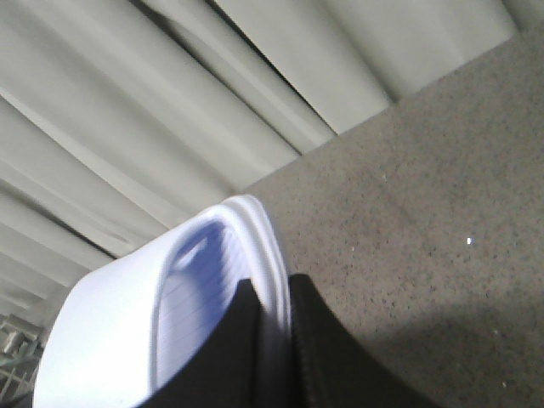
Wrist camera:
Input: What is the direct line distance between pixel x=235, y=101 and pixel x=87, y=112 in mm? A rough figure will do. Tell me briefly.
Output: The 3D distance between pixel x=235, y=101 and pixel x=87, y=112 comes to 251 millimeters.
Input: What's the camera's distance to pixel x=418, y=337 in mm? A rough figure will do. Use a full sentence.
Output: From the look of it, pixel x=418, y=337 is 353 millimeters from the camera.
Input: How far is pixel x=66, y=286 to pixel x=257, y=161 in mm? A rough figure will do. Use a full sentence.
Output: In the real scene, pixel x=66, y=286 and pixel x=257, y=161 are separated by 763 millimeters, point to point.
Input: Estimate the true distance between pixel x=174, y=119 and pixel x=350, y=55. Measure in mm. A rough figure will do. Tell me briefly.
Output: Going straight from pixel x=174, y=119 to pixel x=350, y=55 covers 316 millimeters.
Input: Is pixel x=235, y=101 further away from the camera than pixel x=350, y=55?
Output: yes
Input: How far is pixel x=257, y=161 from where the picture was taken in mm? A rough figure will do. Use a full sentence.
Output: The estimated depth of pixel x=257, y=161 from the camera is 715 millimeters.
Input: Estimate depth: pixel x=174, y=119. Measure in mm. A rough figure will do. Tell me briefly.
Output: The scene depth at pixel x=174, y=119 is 709 millimeters.
